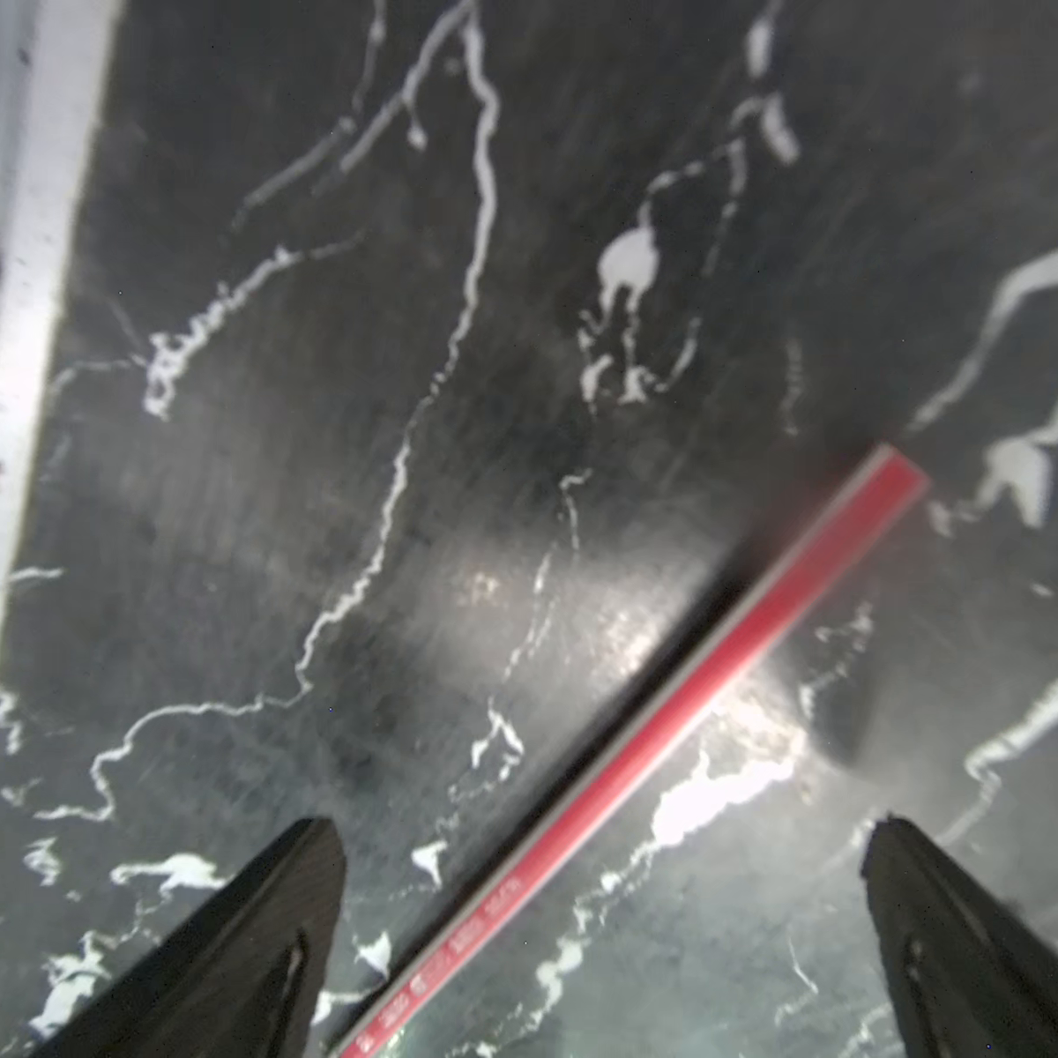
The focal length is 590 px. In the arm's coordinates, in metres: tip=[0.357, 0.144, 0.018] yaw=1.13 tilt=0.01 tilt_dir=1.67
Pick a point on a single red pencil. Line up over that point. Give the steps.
Single red pencil: at (694, 676)
Spot straight below the gripper: (608, 799)
Error right in the image ≈ 0.013 m
Error up in the image ≈ 0.026 m
Image right, in the arm's axes = (cos(yaw), sin(yaw)) = (cos(1.13), sin(1.13)) = (0.427, 0.904)
Image up, in the arm's axes = (-sin(yaw), cos(yaw)) = (-0.904, 0.427)
Move = error right * image right + error up * image up = 0.013 * (0.427, 0.904) + 0.026 * (-0.904, 0.427) = (-0.018, 0.023) m
Target = tip + move = (0.357, 0.144) + (-0.018, 0.023) = (0.339, 0.167) m
Distance to move = sqrt((-0.018)^2 + 0.023^2) = 0.029 m
Already lined up (within 0.02 m)? 0.029 >= 0.02, so no
